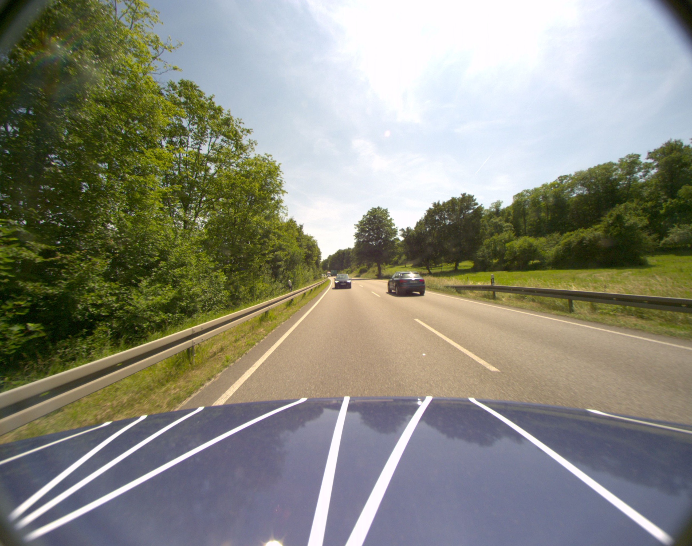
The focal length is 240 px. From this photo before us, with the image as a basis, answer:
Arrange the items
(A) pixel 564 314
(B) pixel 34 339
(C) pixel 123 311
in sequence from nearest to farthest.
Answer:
1. (B) pixel 34 339
2. (C) pixel 123 311
3. (A) pixel 564 314

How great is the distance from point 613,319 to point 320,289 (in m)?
21.3

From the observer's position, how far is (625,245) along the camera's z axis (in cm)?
3333

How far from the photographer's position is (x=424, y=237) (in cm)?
5963

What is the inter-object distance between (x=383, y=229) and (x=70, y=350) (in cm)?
5951

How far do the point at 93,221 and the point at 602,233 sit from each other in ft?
171

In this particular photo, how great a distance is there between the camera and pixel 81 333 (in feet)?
18.3

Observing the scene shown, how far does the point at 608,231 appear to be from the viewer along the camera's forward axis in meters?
34.3

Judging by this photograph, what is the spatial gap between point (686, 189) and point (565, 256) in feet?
131

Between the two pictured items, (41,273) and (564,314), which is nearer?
(41,273)

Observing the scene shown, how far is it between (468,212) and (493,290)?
50940 millimetres

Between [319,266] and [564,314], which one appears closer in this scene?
[564,314]

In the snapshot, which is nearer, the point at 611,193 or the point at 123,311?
the point at 123,311

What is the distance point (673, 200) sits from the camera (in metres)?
53.5

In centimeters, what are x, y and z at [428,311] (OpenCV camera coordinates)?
(328, 146, 983)

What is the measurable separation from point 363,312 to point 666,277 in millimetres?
29574

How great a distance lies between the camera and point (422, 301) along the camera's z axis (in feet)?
43.4

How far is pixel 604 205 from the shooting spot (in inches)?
2891

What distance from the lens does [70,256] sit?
502 centimetres

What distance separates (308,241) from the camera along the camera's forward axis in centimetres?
4337

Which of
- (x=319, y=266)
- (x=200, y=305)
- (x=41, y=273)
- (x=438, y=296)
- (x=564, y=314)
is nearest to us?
(x=41, y=273)

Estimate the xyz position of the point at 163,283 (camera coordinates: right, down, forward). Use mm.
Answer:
(-5103, 214, 6749)

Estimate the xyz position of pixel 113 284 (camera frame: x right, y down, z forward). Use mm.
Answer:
(-6197, 225, 6441)
